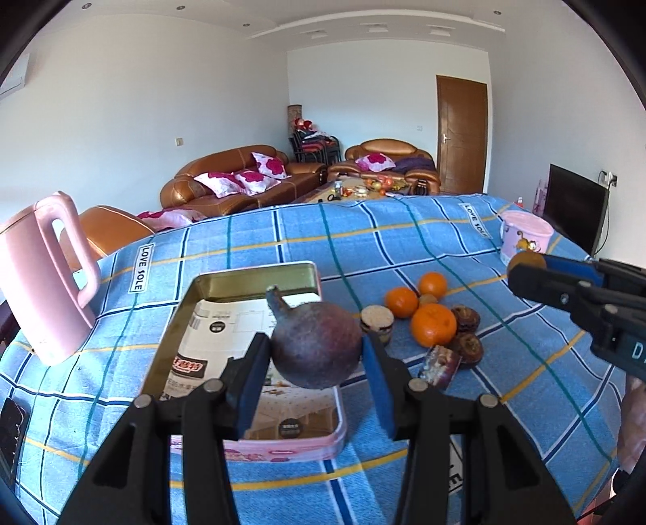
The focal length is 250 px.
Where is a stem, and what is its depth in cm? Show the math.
Pixel: (279, 306)
Opposite edges: (269, 286), (286, 317)
Size in the image = √((286 − 269)² + (317 − 286)²) = 35 px
Real size ≈ 1.8 cm
Distance = focal length × real size ÷ size in the image = 250 × 1.8 ÷ 35 = 12.9 cm
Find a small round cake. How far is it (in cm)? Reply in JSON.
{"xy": [378, 321], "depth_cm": 22.1}
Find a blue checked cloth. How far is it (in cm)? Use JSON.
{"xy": [363, 242], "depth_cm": 38.1}
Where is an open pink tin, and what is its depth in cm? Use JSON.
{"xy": [259, 279], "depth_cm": 28.9}
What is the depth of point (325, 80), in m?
3.260
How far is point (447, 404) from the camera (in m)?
0.064
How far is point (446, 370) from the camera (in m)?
0.164
